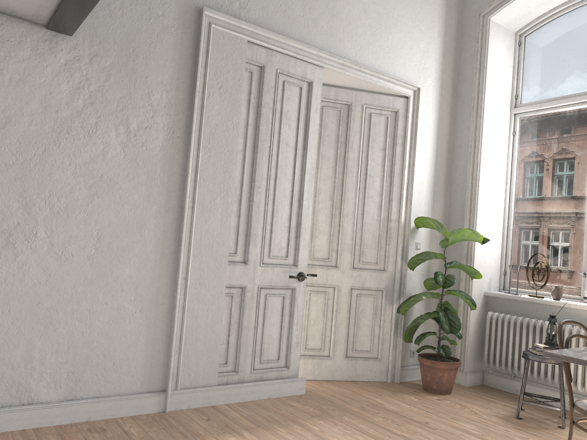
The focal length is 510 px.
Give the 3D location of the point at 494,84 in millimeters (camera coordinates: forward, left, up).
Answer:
(5265, -2081, 1450)

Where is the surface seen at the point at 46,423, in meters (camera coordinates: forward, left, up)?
(3.14, 1.53, -1.23)

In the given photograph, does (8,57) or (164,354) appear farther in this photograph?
(164,354)

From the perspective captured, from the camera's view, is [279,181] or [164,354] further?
[279,181]

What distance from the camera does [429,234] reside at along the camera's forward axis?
17.2 feet

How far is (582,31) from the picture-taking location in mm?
4949

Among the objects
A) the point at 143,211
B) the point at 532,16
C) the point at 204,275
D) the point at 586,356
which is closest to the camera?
the point at 586,356

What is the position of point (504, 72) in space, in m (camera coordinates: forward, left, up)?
(5.37, -2.23, 1.61)

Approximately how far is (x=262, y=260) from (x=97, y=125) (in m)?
1.61

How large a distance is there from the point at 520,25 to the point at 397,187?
2256 mm

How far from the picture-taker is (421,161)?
517cm

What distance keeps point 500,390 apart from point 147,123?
4.11 metres

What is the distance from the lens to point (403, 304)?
4841 millimetres

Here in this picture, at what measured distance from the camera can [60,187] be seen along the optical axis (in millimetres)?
3201

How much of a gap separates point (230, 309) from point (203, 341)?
0.33 m

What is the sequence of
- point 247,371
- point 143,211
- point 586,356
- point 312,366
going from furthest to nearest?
point 312,366
point 247,371
point 143,211
point 586,356

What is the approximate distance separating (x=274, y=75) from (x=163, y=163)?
4.03 feet

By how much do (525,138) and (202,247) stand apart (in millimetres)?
3632

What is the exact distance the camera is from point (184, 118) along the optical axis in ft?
12.1

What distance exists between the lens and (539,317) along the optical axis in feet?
15.7

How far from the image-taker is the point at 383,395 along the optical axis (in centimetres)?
448

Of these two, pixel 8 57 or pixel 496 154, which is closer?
pixel 8 57

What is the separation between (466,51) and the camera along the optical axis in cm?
542
